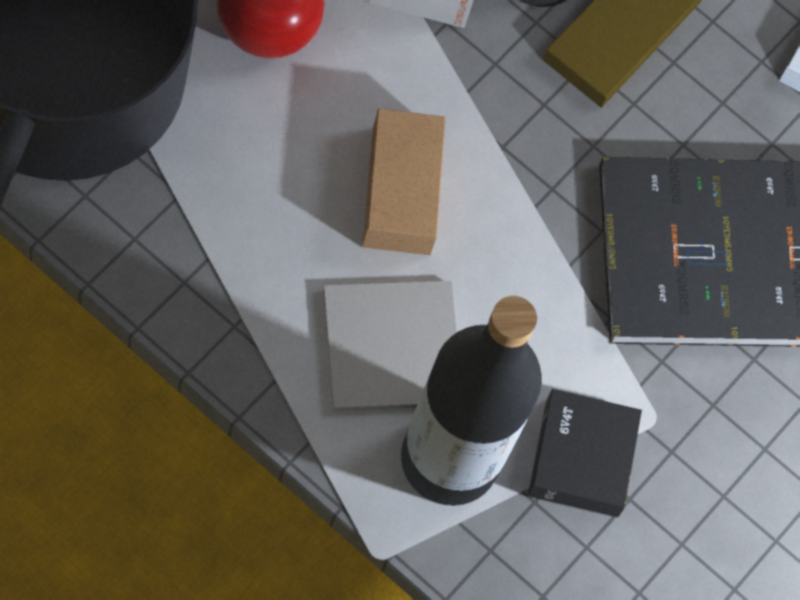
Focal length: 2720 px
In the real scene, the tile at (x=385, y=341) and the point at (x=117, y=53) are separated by 1.0 feet, point to point.
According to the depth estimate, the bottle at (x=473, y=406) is 6.1 feet from the camera.
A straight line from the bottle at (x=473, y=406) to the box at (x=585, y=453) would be 0.7 feet long.
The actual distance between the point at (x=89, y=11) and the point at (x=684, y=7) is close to 1.6 feet.
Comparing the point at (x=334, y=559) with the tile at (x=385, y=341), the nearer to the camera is the tile at (x=385, y=341).
